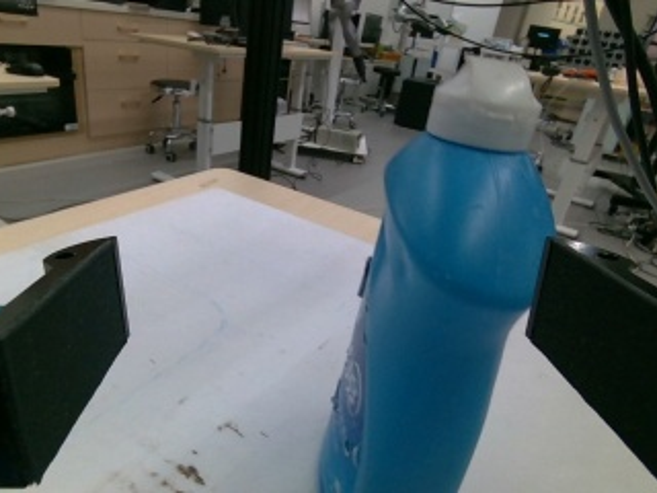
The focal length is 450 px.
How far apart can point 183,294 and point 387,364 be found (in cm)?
23.5

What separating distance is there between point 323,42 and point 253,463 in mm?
3047

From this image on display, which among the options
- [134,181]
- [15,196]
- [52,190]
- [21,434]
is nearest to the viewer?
[21,434]

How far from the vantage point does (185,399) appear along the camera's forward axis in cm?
25.2

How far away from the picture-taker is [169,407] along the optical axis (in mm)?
244

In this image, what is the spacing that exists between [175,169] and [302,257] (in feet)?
7.775

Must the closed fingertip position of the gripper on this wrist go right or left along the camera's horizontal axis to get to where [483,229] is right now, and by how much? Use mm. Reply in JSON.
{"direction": "right", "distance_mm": 44}

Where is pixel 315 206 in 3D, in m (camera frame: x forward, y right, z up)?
(0.603, -0.019, 0.054)

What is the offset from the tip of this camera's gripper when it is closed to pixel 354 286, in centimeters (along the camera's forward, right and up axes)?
(29.0, 2.3, -2.9)

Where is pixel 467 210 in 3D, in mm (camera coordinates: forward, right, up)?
(130, 39, 10)

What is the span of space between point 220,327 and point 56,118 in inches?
102.55

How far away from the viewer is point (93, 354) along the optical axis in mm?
78

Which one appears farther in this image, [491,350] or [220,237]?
[220,237]

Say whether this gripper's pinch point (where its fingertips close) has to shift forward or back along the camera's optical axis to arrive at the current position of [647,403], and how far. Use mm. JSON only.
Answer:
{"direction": "back", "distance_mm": 40}

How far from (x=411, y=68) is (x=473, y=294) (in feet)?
16.143

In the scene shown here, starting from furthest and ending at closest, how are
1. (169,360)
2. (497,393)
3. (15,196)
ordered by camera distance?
(15,196) > (497,393) > (169,360)

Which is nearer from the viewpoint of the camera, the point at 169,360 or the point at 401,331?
the point at 401,331

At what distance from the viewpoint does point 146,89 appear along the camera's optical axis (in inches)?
108.04

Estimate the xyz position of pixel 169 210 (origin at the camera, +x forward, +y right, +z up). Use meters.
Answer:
(0.482, -0.178, 0.040)

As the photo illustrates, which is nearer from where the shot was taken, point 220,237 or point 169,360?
point 169,360

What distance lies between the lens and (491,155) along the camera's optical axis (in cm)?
13.7

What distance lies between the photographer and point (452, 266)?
12.8 cm

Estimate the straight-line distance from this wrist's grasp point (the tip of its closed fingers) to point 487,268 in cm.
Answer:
4.6

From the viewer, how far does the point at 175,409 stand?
24.4 cm

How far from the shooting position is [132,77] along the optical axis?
2632mm

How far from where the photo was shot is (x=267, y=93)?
1.313 meters

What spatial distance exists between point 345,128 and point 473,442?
11.444ft
